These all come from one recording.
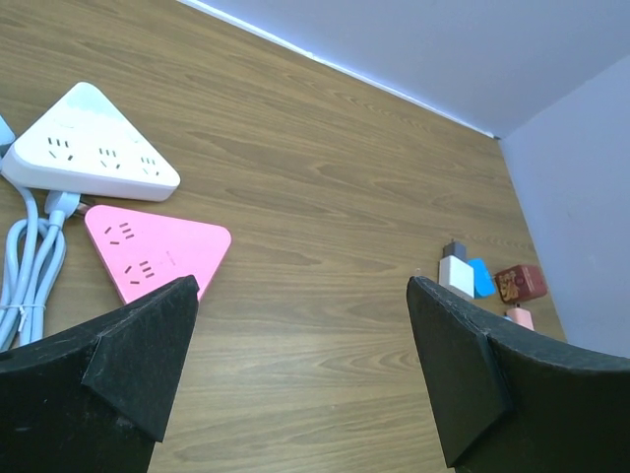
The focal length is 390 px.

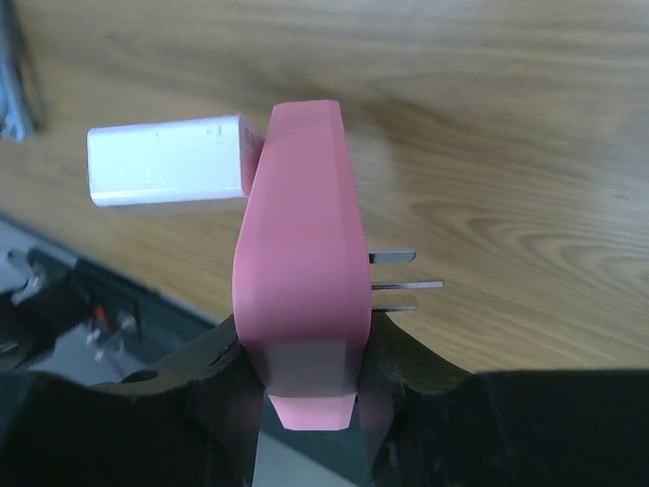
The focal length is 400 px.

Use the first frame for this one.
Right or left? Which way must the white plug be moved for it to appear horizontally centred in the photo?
right
